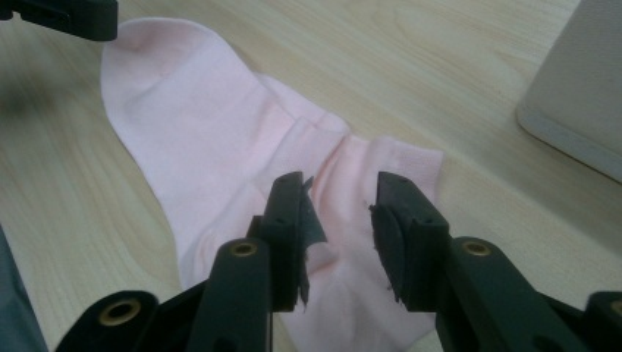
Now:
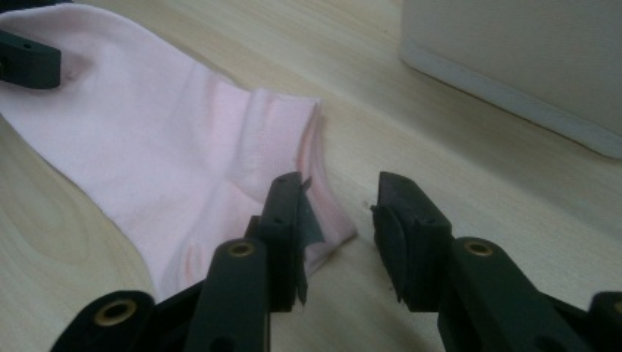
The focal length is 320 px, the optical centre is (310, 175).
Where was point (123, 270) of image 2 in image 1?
hidden
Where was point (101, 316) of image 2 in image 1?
on the gripper
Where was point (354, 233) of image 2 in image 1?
hidden
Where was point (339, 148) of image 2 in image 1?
[453, 209]
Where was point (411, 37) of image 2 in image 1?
[538, 106]
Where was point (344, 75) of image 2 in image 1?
[456, 132]
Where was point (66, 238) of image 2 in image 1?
[170, 260]
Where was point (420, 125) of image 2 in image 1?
[540, 196]
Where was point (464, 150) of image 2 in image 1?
[591, 230]
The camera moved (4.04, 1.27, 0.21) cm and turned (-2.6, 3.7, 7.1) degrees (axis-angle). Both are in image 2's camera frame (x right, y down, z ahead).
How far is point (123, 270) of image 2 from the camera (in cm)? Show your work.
Match in image 1: hidden, so can't triangulate
Estimated depth ≈ 13.1 cm
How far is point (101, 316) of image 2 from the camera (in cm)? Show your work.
Match in image 1: it moves with the camera, so can't triangulate
Estimated depth ≈ 5.4 cm
